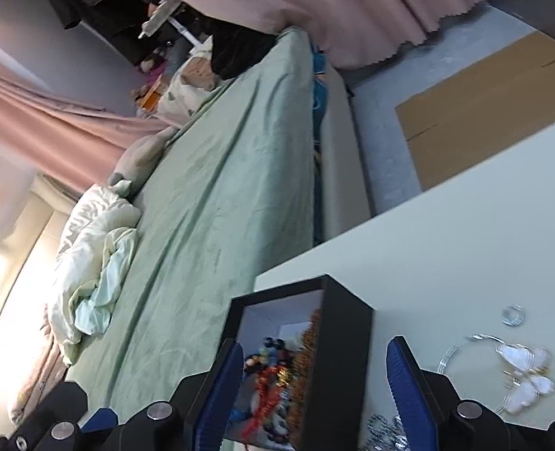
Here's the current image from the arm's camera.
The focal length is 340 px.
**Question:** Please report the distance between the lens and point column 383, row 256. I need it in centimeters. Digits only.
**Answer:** 26.8

